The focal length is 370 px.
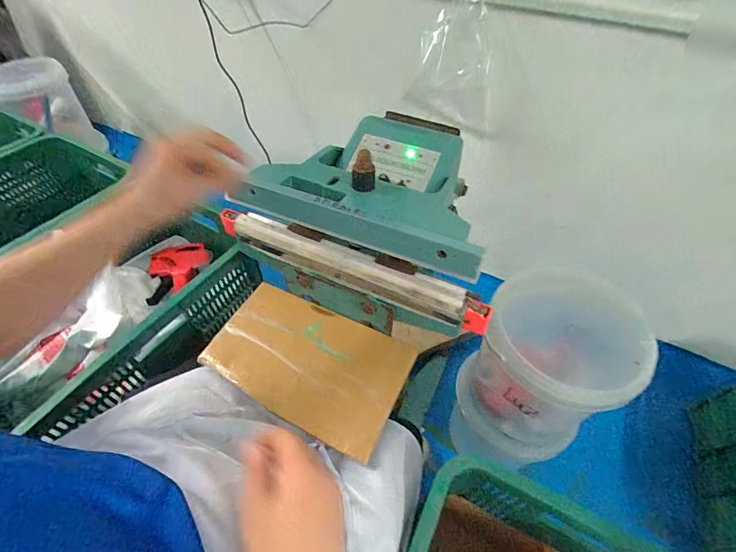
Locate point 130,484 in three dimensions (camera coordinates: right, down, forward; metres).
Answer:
(-0.181, 0.159, 0.279)

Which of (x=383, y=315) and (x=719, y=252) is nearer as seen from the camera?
(x=383, y=315)

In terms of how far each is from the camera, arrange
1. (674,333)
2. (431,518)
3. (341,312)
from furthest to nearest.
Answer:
1. (674,333)
2. (341,312)
3. (431,518)

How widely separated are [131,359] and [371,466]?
0.43 m

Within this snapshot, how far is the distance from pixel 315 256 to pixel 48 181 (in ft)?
3.15

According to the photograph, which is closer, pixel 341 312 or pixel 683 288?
pixel 341 312

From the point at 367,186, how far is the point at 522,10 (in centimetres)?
56.2

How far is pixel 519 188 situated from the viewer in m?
1.07

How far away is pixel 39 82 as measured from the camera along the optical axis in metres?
1.42

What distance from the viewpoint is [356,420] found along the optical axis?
477 mm

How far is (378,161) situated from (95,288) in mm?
621

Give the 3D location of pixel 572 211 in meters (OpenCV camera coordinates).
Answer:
(0.575, -0.182, 1.028)

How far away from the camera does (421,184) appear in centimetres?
56.7

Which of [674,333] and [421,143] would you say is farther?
[674,333]

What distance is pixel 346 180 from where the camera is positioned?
503 mm

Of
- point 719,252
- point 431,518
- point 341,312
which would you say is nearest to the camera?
point 431,518

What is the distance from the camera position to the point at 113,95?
1.77 meters

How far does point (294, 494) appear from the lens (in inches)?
9.49

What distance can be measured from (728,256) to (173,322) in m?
1.33

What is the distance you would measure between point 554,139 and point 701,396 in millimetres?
764

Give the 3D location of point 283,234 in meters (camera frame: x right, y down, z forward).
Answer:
(-0.124, -0.060, 0.535)

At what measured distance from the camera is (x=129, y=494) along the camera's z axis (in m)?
0.28

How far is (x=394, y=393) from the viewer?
0.49 meters
